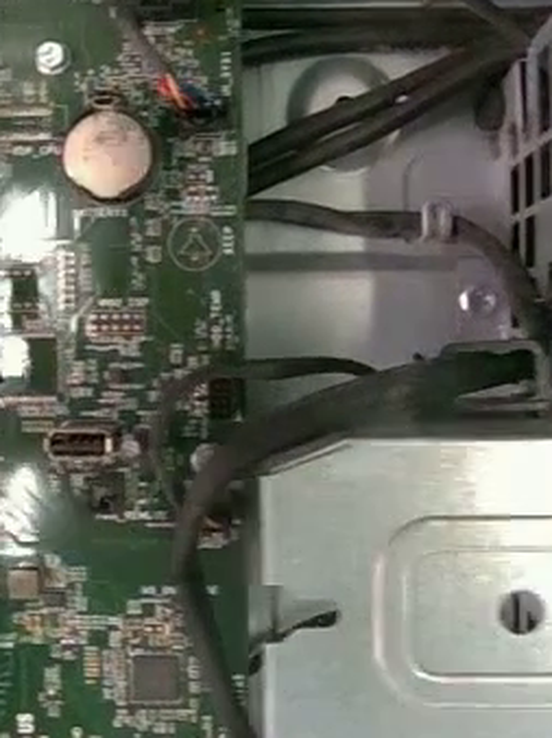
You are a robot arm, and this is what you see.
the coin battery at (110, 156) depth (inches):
7.8
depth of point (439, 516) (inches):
4.8
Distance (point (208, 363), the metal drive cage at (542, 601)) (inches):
4.2
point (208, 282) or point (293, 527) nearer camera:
point (293, 527)
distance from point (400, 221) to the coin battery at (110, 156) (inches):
2.9
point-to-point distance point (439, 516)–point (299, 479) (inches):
0.8
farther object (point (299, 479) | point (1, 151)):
point (1, 151)
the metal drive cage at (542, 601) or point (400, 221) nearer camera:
metal drive cage at (542, 601)
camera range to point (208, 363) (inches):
8.1
